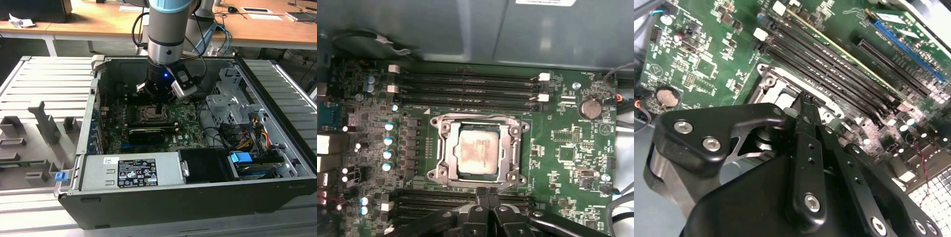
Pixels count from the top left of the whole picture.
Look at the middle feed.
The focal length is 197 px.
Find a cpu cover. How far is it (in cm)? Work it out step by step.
Location: (447, 153)
Opposite edges: (437, 147), (519, 153)
Apparent size = √((519 − 437)² + (153 − 147)²) = 82 px
Actual size ≈ 8.3 cm
Distance from the camera = focal length × actual size / apparent size = 197 × 8.3 / 82 = 19.9 cm
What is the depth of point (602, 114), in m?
0.20
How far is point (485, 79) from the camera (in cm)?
20.5
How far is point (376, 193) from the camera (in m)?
0.20
